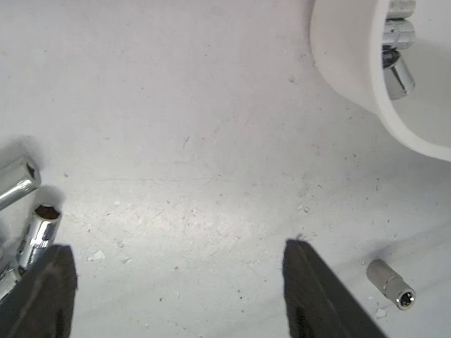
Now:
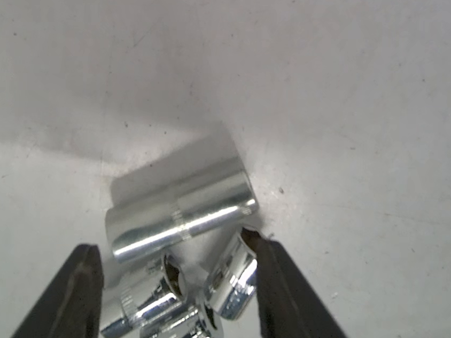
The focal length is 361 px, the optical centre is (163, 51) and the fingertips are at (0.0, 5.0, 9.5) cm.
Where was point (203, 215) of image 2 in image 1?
out of view
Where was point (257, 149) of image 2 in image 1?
[42, 149]
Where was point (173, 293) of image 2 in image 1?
out of view
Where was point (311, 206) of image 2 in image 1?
[89, 183]
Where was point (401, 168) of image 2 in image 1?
[143, 147]
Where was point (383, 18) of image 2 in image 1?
[106, 54]
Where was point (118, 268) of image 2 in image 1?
out of view
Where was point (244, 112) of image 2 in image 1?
[28, 126]
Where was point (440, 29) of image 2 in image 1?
[143, 55]
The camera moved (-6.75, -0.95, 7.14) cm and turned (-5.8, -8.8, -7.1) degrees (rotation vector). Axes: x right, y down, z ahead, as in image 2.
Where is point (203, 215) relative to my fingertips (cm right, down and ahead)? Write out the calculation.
Match in image 1: out of view, so can't triangulate
Depth ≈ 11.3 cm
Right of the camera ≈ 1.2 cm
Down from the camera ≈ 4.8 cm
Offset = (right, down, depth) - fingertips = (1.2, 4.8, 11.3) - (0.0, 5.0, 9.5) = (1.2, -0.2, 1.8) cm
Would the fingertips close on that exact spot? no
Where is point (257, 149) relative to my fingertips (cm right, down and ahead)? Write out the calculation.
Match in image 1: (42, 149)
Lens distortion: small
With the camera's turn undone = (42, 149) rotated by (5.8, 8.8, 7.1) degrees = (95, 96)
Shift in x = 95 - 257 = -162 px
Pixels from centre = 95 - 163 = -68 px
Depth = (focal length * move right - pixels from centre * move ahead) / shift = (361 * (-6.75) - (-68) * 7.14) / (-162) = (-2436.75 - (-485.52)) / (-162) = -1951.23 / (-162) = 12.0 cm
Right of the camera ≈ 3.1 cm
Down from the camera ≈ 3.0 cm
Offset = (right, down, depth) - fingertips = (3.1, 3.0, 12.0) - (0.0, 5.0, 9.5) = (3.1, -2.0, 2.5) cm
Would the fingertips close on that exact spot? no
